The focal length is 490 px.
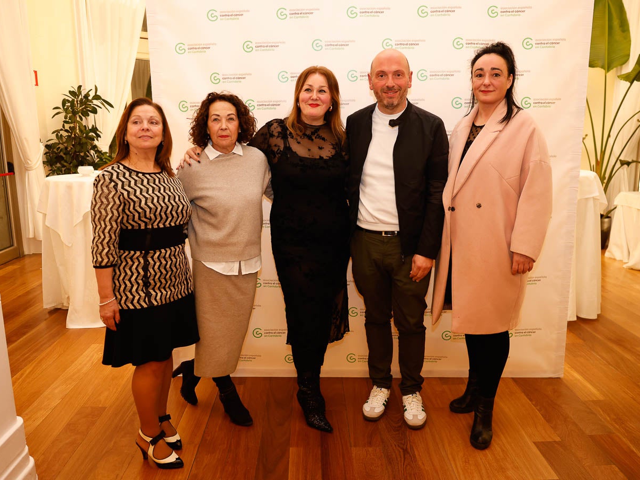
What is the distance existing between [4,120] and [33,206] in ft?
3.48

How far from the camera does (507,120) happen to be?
6.73ft

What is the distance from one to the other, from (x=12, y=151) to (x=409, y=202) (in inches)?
207

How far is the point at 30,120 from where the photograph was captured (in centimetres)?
525

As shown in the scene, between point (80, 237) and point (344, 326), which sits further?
point (80, 237)

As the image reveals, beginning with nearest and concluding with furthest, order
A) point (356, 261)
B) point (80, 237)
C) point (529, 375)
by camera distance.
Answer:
1. point (356, 261)
2. point (529, 375)
3. point (80, 237)

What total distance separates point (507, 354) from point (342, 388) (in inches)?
38.0

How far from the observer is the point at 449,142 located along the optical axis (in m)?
2.28

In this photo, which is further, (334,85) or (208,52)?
(208,52)

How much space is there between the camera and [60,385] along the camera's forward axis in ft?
8.96

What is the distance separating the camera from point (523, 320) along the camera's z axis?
2852mm

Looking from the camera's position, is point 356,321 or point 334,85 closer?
point 334,85

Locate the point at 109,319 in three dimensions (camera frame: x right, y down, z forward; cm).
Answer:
(-80, 30, 183)

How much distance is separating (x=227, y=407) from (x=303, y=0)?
6.98 feet

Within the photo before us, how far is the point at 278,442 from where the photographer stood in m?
2.21

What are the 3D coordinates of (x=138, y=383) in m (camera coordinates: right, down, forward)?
(-0.74, 0.58, 1.96)

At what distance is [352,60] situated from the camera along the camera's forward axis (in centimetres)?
262

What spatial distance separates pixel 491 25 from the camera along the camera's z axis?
258cm

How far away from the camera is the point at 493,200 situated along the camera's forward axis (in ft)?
6.73

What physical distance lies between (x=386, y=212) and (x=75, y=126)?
4256mm

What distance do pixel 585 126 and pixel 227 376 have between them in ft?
19.6

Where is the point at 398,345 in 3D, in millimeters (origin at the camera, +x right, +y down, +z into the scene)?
(430, 578, 2674)

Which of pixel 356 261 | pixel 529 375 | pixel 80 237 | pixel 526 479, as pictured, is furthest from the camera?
pixel 80 237
